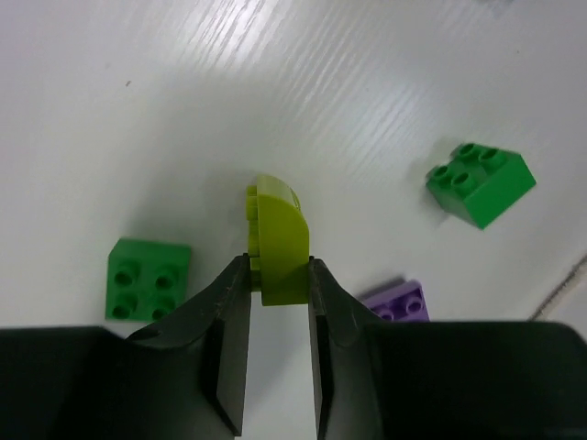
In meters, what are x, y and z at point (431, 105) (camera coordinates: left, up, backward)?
(-0.063, 0.054, -0.167)

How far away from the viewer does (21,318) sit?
0.165m

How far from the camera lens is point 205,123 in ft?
0.497

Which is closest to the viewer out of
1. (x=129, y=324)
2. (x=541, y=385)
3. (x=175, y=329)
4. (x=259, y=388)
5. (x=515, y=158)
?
(x=541, y=385)

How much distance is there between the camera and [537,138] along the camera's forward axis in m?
0.183

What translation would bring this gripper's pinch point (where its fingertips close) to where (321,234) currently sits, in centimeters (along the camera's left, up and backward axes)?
(-1.9, 1.2, -3.0)

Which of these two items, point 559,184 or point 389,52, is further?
point 559,184

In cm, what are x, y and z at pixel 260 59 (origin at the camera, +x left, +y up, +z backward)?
(1.5, 6.6, -14.7)

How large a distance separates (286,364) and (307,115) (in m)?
0.135

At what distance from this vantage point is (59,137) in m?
0.143

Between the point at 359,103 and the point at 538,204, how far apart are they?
0.120 m

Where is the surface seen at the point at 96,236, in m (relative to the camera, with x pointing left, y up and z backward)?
(0.089, -0.007, -0.159)

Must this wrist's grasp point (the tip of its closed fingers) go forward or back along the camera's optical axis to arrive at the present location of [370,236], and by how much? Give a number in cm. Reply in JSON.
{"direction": "forward", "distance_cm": 3.5}

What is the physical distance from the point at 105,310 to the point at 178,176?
0.065m

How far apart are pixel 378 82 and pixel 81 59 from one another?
0.396 feet

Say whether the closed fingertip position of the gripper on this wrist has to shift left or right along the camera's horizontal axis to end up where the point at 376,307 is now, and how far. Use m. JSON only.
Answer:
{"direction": "right", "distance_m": 0.046}

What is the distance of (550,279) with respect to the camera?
0.217 metres

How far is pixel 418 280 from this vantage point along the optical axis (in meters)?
0.199

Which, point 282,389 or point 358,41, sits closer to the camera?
point 358,41

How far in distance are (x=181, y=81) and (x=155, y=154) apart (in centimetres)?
3.2

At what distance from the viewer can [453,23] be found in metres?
0.156

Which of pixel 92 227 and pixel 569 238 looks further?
pixel 569 238

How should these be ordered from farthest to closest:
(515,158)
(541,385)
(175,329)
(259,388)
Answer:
(259,388)
(515,158)
(175,329)
(541,385)

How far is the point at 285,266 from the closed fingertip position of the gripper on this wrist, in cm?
0.5

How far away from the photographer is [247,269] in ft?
0.426

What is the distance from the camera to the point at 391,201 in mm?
180
